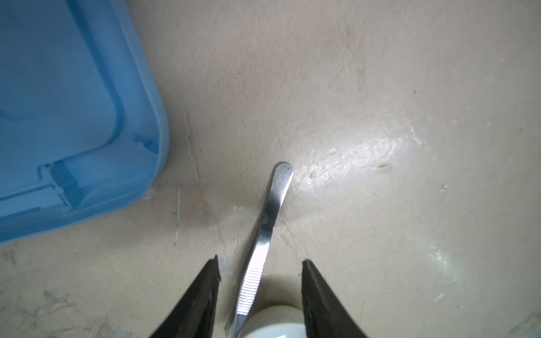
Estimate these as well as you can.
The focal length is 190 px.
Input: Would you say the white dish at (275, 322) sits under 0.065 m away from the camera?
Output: nope
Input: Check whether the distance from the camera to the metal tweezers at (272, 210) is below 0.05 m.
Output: nope
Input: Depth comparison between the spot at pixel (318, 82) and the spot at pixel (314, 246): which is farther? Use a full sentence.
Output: Of the two, the spot at pixel (318, 82) and the spot at pixel (314, 246), the farther is the spot at pixel (314, 246).
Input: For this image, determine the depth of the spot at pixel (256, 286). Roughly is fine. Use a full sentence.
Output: Measured from the camera, the spot at pixel (256, 286) is 0.14 m away.
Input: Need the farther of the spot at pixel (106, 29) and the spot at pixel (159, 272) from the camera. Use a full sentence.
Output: Looking at the spot at pixel (106, 29) and the spot at pixel (159, 272), the one further back is the spot at pixel (159, 272).
